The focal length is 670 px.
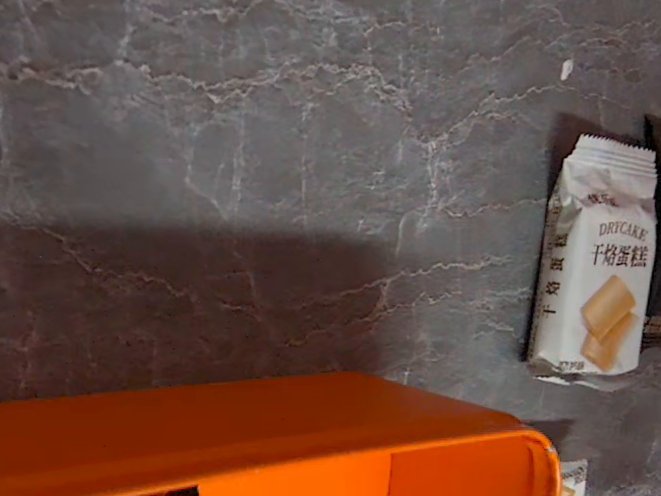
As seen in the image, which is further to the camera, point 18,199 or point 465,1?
point 465,1

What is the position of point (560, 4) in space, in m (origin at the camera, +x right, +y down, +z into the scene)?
(0.071, -0.076, 0.292)

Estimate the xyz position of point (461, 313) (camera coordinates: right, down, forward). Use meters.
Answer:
(0.042, 0.024, 0.272)

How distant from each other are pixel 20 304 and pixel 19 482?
0.060 meters

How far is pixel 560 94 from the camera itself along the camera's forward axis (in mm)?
297

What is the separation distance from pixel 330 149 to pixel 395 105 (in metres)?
0.029

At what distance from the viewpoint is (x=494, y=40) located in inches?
10.64

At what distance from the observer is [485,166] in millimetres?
273

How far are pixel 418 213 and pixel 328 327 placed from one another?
0.162 feet

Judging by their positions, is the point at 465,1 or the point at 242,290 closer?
the point at 242,290

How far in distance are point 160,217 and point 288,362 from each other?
0.207 ft

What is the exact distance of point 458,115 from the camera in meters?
0.261

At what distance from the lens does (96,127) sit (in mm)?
170

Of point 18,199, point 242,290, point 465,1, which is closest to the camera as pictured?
point 18,199

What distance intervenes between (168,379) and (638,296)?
19.7cm

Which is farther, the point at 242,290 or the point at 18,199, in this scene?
the point at 242,290

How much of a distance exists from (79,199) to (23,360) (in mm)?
42

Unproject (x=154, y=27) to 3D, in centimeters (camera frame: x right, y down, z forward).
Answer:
(-4.6, -5.4, 18.0)

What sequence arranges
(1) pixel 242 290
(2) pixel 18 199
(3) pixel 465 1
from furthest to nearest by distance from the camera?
(3) pixel 465 1 > (1) pixel 242 290 > (2) pixel 18 199

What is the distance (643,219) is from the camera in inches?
12.20

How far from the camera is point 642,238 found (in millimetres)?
310

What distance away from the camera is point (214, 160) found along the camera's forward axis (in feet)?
0.640

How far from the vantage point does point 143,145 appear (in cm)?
17.9
